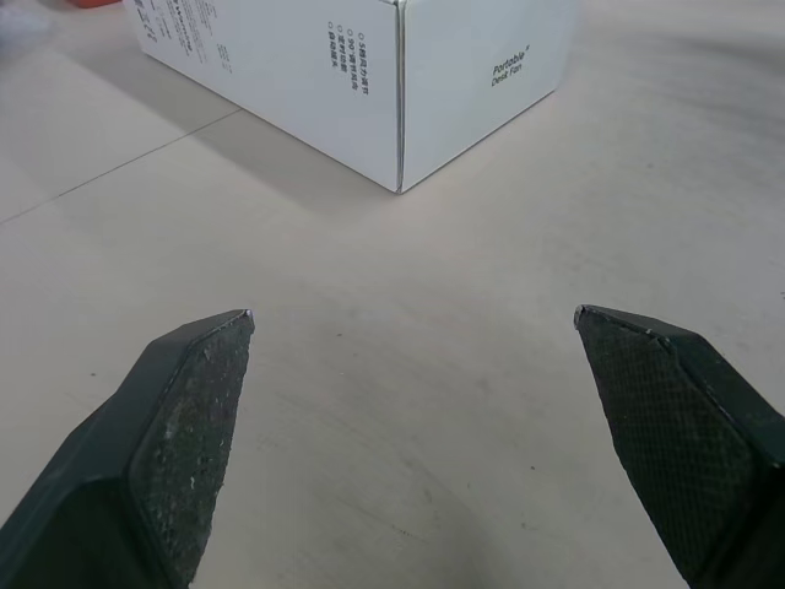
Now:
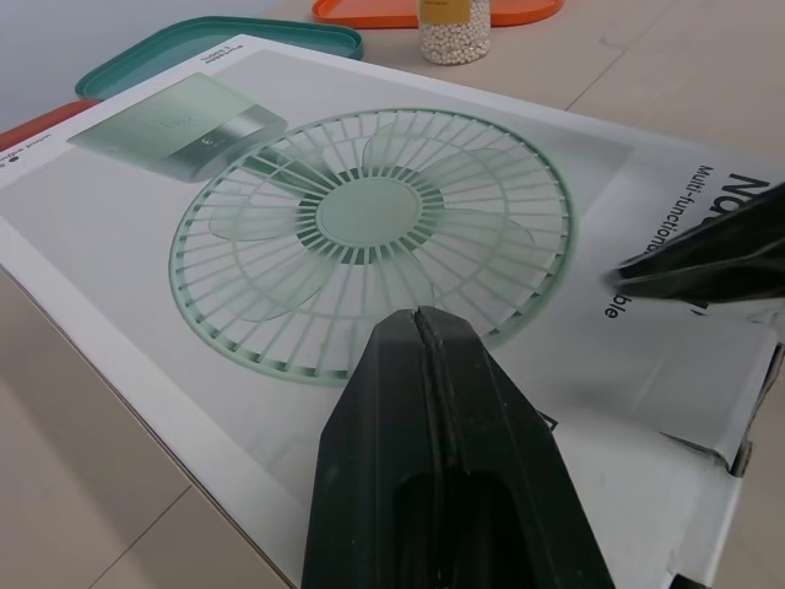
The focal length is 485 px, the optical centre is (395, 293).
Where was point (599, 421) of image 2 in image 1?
out of view
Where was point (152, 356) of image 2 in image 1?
out of view
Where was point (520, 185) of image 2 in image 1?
out of view
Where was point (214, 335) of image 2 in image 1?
out of view
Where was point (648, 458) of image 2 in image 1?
out of view
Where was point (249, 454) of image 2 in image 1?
out of view
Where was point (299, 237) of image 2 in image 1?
out of view
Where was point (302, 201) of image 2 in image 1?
out of view
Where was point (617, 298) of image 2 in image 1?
out of view
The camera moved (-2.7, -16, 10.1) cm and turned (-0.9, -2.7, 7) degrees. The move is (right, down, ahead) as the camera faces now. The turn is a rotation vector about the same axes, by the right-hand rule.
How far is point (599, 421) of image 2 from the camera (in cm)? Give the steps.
Same point in image 1: out of view, so can't triangulate
Depth ≈ 9.1 cm
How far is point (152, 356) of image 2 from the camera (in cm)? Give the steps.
Same point in image 1: out of view, so can't triangulate
Depth ≈ 11.2 cm
